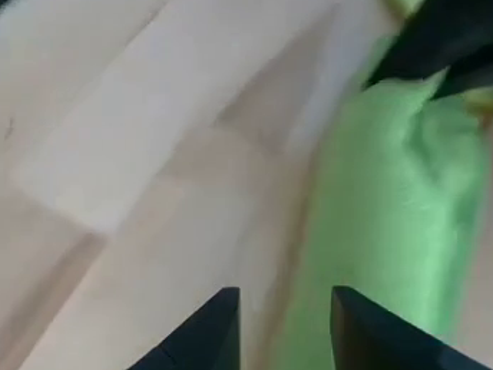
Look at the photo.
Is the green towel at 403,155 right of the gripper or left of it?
right
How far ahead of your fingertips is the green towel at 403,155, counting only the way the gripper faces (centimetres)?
8.9
